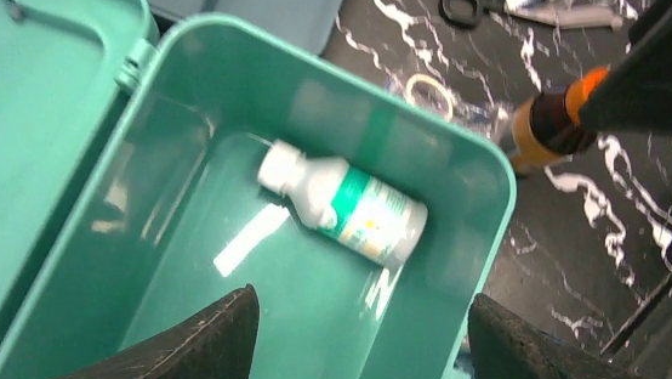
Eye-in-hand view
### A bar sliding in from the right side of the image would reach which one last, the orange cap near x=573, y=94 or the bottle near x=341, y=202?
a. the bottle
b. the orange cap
a

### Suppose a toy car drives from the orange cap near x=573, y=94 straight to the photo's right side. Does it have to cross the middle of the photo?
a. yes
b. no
b

